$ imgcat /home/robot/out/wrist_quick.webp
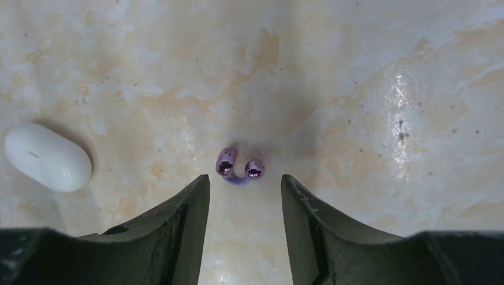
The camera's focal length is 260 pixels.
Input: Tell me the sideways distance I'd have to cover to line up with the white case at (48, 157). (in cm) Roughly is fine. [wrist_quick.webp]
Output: Left by 14 centimeters
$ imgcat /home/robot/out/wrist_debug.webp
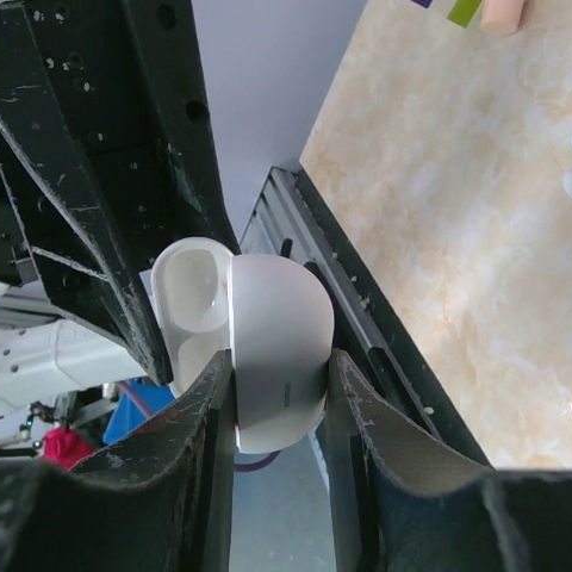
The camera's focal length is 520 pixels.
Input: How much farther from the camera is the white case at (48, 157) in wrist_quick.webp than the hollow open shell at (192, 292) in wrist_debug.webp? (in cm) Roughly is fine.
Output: 4 centimeters
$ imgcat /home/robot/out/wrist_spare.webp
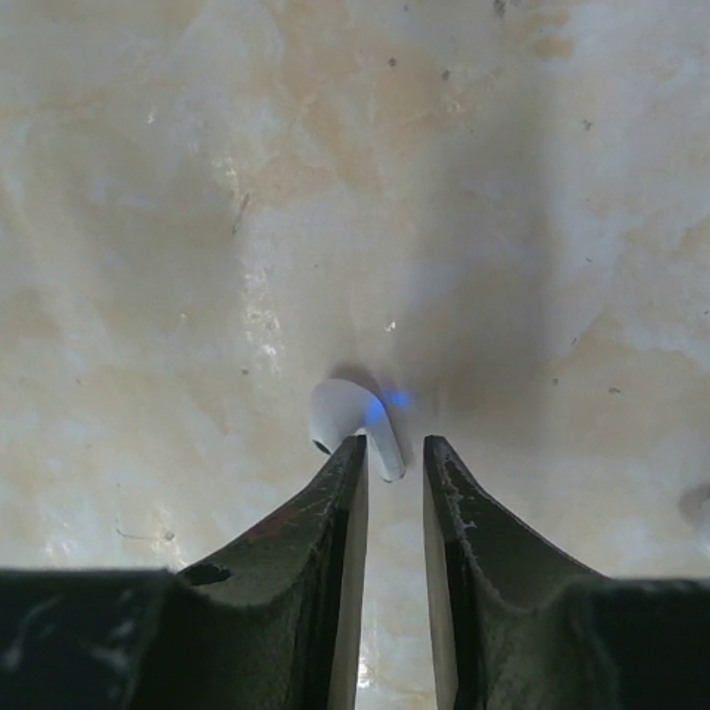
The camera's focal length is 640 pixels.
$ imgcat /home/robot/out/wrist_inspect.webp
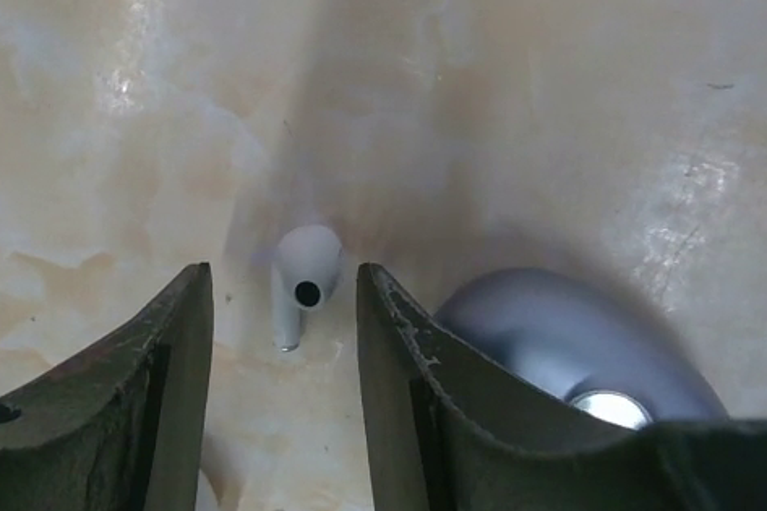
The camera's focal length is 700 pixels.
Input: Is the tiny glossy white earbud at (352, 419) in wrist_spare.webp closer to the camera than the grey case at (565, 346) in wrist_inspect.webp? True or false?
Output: False
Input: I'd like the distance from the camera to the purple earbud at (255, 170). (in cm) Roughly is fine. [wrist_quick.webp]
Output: 15 centimeters
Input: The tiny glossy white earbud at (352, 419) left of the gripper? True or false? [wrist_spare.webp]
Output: True
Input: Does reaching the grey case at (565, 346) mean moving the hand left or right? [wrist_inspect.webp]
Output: Right
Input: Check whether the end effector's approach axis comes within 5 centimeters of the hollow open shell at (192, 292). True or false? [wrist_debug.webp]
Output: True
